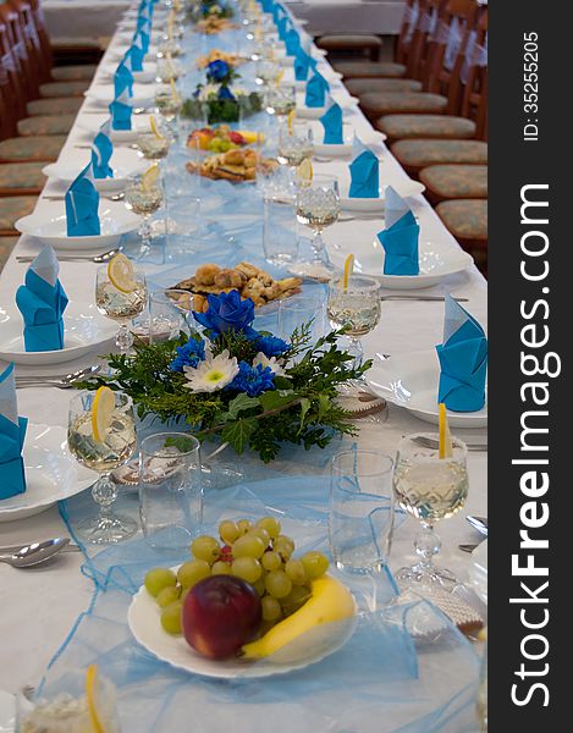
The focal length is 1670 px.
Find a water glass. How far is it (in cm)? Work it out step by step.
Position in the image: (361, 511)
Opposite edges: (361, 451), (361, 573)
Apparent span = 573 - 451 = 122 px
Physical span: about 13.0 cm
Distance = focal length * physical span / apparent span = 1670 * 13.0 / 122 = 178.0 cm
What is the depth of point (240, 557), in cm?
162.9
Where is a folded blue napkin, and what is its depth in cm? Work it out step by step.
Position in the image: (462, 361)
Opposite edges: (456, 301), (464, 411)
Apparent span = sqrt((464 - 456)^2 + (411 - 301)^2) = 110 px
Physical span: about 14.5 cm
Distance = focal length * physical span / apparent span = 1670 * 14.5 / 110 = 220.1 cm
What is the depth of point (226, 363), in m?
2.054
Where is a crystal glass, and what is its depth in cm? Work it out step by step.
Position in the image: (103, 463)
Opposite edges: (94, 392), (108, 543)
Apparent span = sqrt((108 - 94)^2 + (543 - 392)^2) = 152 px
Physical span: about 17.1 cm
Distance = focal length * physical span / apparent span = 1670 * 17.1 / 152 = 187.9 cm
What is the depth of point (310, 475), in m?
2.017
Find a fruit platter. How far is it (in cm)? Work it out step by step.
Position in the image: (242, 605)
Opposite edges: (127, 615), (352, 598)
Apparent span = sqrt((352 - 127)^2 + (615 - 598)^2) = 226 px
Physical span: about 21.9 cm
Distance = focal length * physical span / apparent span = 1670 * 21.9 / 226 = 161.8 cm
